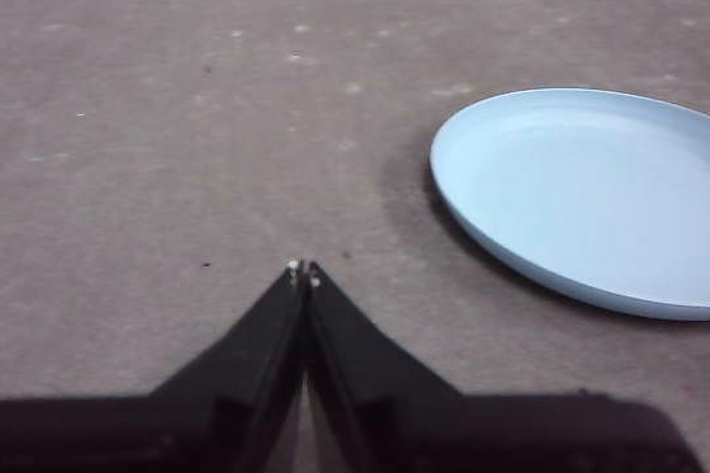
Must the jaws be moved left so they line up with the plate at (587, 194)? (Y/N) N
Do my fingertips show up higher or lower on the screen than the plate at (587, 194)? lower
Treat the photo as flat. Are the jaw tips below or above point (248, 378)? above
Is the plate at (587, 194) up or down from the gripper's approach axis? down
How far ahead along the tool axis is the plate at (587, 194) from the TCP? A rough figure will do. 198 mm
